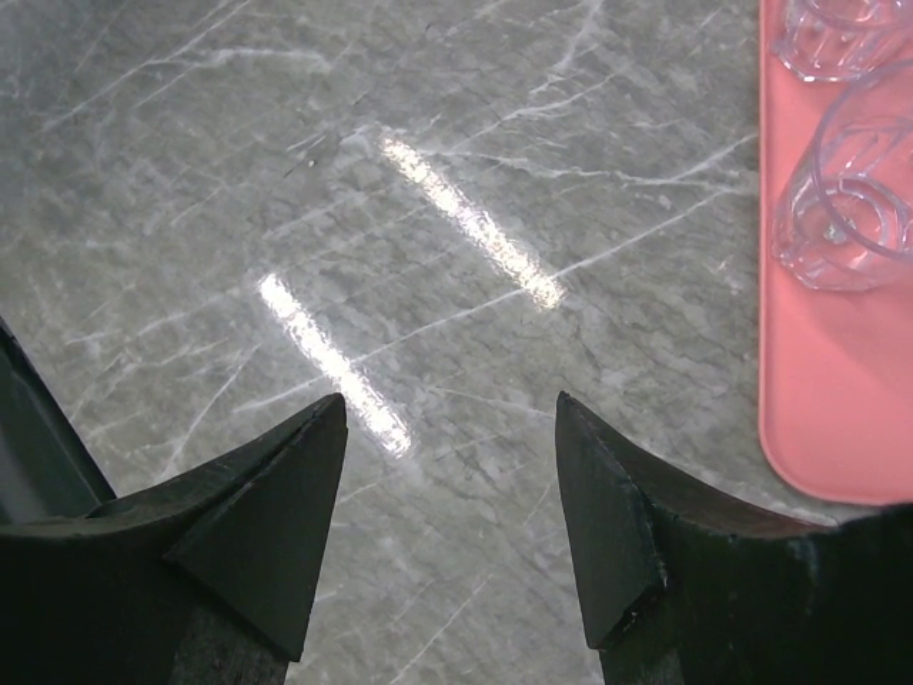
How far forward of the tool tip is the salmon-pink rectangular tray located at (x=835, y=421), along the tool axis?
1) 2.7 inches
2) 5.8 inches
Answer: 1)
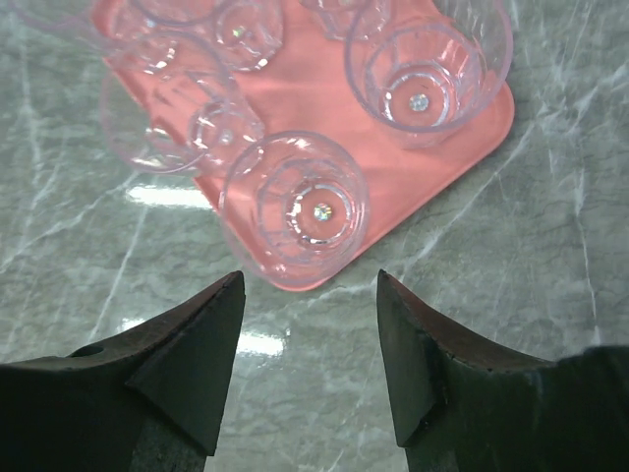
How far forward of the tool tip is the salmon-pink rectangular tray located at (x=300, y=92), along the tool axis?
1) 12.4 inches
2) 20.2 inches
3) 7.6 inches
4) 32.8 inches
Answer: 3)
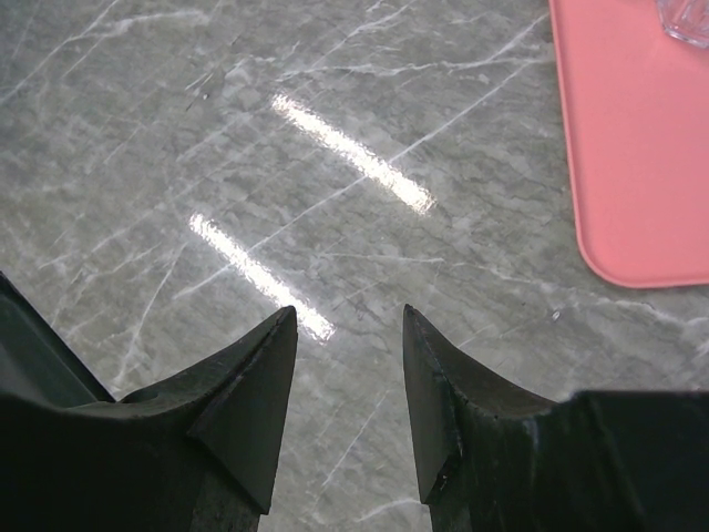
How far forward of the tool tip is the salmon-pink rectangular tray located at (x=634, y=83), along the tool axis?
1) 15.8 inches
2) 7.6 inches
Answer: 2)
